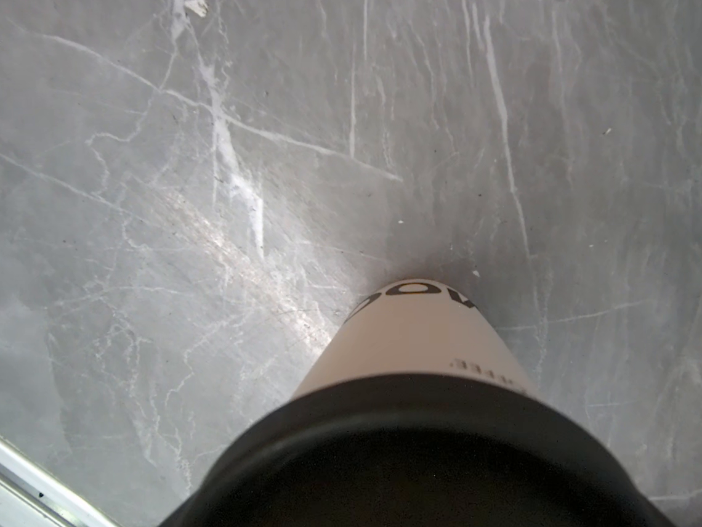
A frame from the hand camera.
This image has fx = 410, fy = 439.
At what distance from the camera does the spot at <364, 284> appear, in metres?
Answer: 0.171 m
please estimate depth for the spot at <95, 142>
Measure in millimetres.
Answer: 176 mm
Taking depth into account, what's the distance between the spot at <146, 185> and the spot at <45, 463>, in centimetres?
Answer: 13.5 cm
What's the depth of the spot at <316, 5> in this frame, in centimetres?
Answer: 15.1 cm
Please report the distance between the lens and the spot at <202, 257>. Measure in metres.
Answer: 0.180 m
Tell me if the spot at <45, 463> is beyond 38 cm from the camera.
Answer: No
